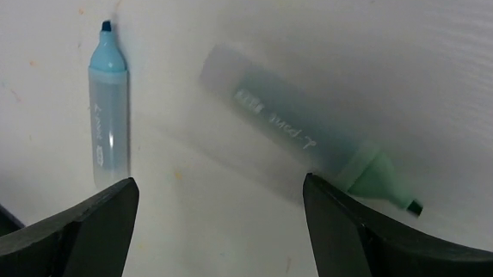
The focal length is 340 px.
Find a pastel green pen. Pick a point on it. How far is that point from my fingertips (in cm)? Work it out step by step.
Where the fingertips would meet: pixel (220, 185), depth ≈ 14.9 cm
Pastel green pen: pixel (352, 163), depth ≈ 13.7 cm
Ahead = object depth − fingertip depth = 13.7 − 14.9 = -1.2 cm
Right of the fingertips ≈ 5.4 cm
Down from the fingertips ≈ -1.0 cm
Total distance = √(ahead² + right² + down²) = √((-1.2)² + 5.4² + (-1.0)²) = 5.6 cm
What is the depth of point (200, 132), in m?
0.17
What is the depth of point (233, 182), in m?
0.17
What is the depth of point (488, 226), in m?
0.12
